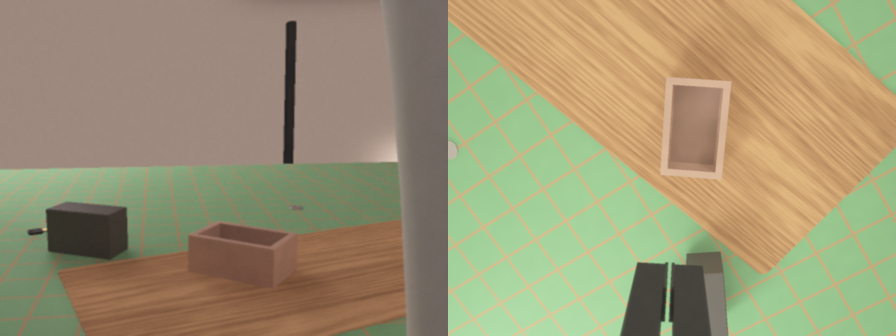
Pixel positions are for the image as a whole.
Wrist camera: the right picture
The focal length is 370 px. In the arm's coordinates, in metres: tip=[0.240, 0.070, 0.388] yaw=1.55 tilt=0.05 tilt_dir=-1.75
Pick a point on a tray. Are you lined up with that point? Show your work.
Tray: pixel (694, 127)
Where the gripper would land: (689, 136)
Error right in the image ≈ 0.006 m
Error up in the image ≈ 0.012 m
Image right, in the arm's axes = (cos(yaw), sin(yaw)) = (cos(1.55), sin(1.55)) = (0.021, 1.000)
Image up, in the arm's axes = (-sin(yaw), cos(yaw)) = (-1.000, 0.021)
Move = error right × image right + error up × image up = 0.006 × (0.021, 1.000) + 0.012 × (-1.000, 0.021) = (-0.012, 0.006) m
Target = tip + move = (0.240, 0.070) + (-0.012, 0.006) = (0.228, 0.076) m
Length of the move = √((-0.012)² + 0.006²) = 0.013 m
Lined up (within 0.02 m)? 0.013 < 0.02, so yes
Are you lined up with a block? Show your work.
Block: pixel (713, 289)
Where the gripper would land: (689, 136)
Error right in the image ≈ 0.039 m
Error up in the image ≈ -0.163 m
Image right, in the arm's axes = (cos(yaw), sin(yaw)) = (cos(1.55), sin(1.55)) = (0.021, 1.000)
Image up, in the arm's axes = (-sin(yaw), cos(yaw)) = (-1.000, 0.021)
Move = error right × image right + error up × image up = 0.039 × (0.021, 1.000) + (-0.163) × (-1.000, 0.021) = (0.164, 0.036) m
Target = tip + move = (0.240, 0.070) + (0.164, 0.036) = (0.404, 0.106) m
Length of the move = √(0.164² + 0.036²) = 0.168 m
Lined up (within 0.02 m)? 0.168 ≥ 0.02, so no
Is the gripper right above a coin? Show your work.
Coin: pixel (452, 150)
Where the gripper would land: (689, 136)
Error right in the image ≈ -0.291 m
Error up in the image ≈ -0.034 m
Image right, in the arm's axes = (cos(yaw), sin(yaw)) = (cos(1.55), sin(1.55)) = (0.021, 1.000)
Image up, in the arm's axes = (-sin(yaw), cos(yaw)) = (-1.000, 0.021)
Move = error right × image right + error up × image up = -0.291 × (0.021, 1.000) + (-0.034) × (-1.000, 0.021) = (0.028, -0.292) m
Target = tip + move = (0.240, 0.070) + (0.028, -0.292) = (0.268, -0.222) m
Length of the move = √(0.028² + (-0.292)²) = 0.293 m
Lined up (within 0.02 m)? 0.293 ≥ 0.02, so no
